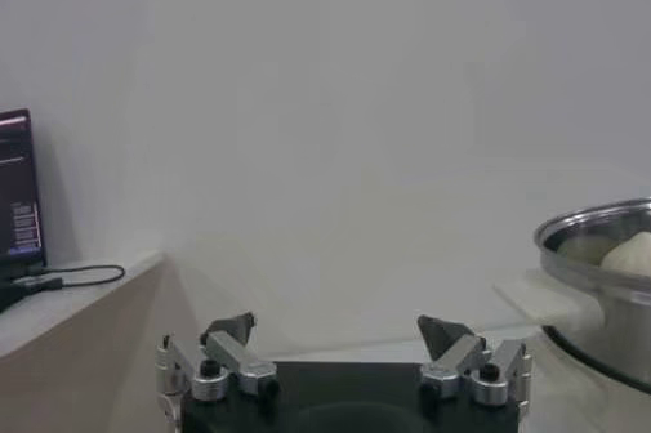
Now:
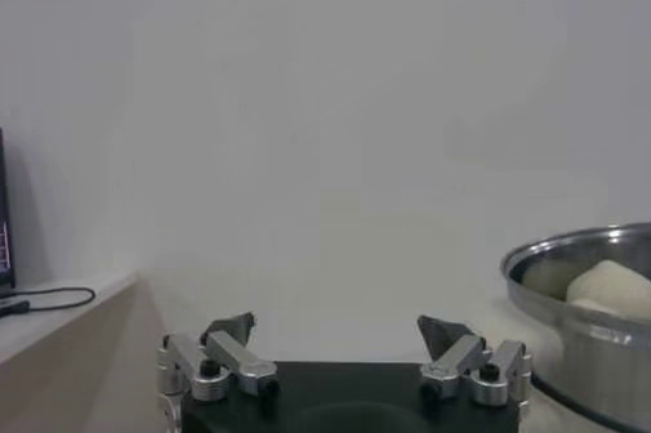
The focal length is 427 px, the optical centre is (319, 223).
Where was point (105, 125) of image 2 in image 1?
[128, 106]
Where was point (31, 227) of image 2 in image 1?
[60, 208]
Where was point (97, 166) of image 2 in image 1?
[122, 147]
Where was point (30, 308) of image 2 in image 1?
[63, 284]
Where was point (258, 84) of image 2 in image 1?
[280, 61]
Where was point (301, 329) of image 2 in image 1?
[324, 307]
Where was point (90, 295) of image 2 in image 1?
[120, 272]
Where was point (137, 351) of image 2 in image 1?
[164, 329]
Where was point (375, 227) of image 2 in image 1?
[399, 205]
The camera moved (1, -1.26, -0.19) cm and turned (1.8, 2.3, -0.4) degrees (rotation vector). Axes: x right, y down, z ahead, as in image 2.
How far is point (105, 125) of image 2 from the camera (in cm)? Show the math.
In image 1: (128, 106)
Lens distortion: small
With the camera's turn undone = (128, 106) rotated by (-1.8, -2.3, 0.4) degrees = (110, 117)
Disparity in y = 117 − 125 = -8 px, too small to triangulate
Estimated depth ≈ 65.1 cm
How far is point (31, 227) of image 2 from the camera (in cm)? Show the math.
In image 1: (60, 208)
Lens distortion: small
With the camera's turn undone = (60, 208) rotated by (-1.8, -2.3, 0.4) degrees = (36, 219)
Disparity in y = 219 − 227 = -8 px, too small to triangulate
Estimated depth ≈ 66.8 cm
